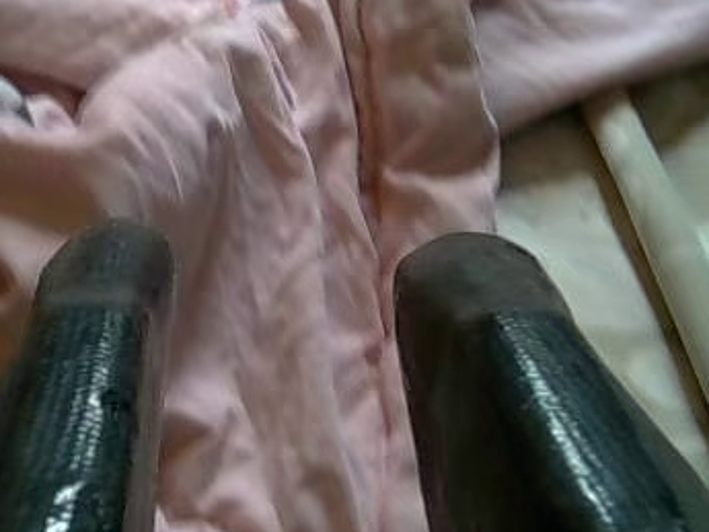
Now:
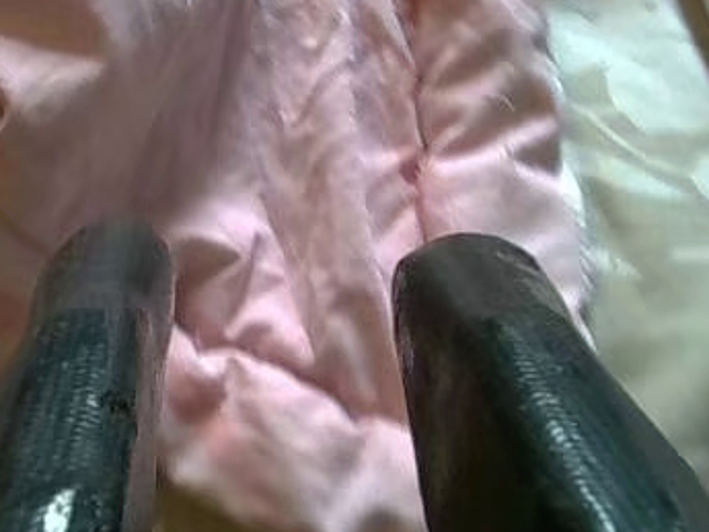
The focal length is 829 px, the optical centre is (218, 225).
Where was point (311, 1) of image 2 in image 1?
[286, 195]
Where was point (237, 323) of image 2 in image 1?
[208, 497]
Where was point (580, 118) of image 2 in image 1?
hidden
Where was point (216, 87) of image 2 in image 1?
[198, 270]
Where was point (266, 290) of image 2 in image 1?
[237, 465]
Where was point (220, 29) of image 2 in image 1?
[205, 218]
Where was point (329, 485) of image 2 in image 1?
out of view
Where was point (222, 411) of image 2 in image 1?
out of view
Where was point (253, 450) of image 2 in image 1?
out of view
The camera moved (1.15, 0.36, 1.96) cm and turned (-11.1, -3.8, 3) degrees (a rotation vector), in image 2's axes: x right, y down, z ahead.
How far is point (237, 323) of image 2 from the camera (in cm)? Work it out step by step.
In image 1: (208, 497)
Lens distortion: small
Corrected for the turn = (208, 497) rotated by (11.1, 3.8, -3) degrees = (272, 327)
Parallax in x = 272 - 237 = 35 px
Pixels from centre = 272 - 218 = 54 px
Depth = (focal length * move right - pixels from centre * move ahead) / parallax = (829 * 1.15 - 54 * 1.96) / 35 = (953.35 - 105.84) / 35 = 847.51 / 35 = 24.2 cm
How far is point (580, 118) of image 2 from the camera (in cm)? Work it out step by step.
In image 1: hidden, so can't triangulate
Depth by eye ~ 27.7 cm
